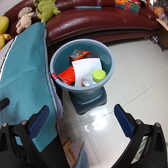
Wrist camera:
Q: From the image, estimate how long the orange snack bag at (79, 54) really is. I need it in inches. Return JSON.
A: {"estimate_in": 3.6}
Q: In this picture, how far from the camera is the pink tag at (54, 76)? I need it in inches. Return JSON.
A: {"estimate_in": 9.7}
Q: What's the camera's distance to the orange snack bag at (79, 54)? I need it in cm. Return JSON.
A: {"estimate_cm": 32.9}
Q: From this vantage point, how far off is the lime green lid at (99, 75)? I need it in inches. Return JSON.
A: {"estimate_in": 12.4}
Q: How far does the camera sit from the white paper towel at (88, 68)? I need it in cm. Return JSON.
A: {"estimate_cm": 32.1}
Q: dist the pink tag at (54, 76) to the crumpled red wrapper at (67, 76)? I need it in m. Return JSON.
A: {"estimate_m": 0.053}
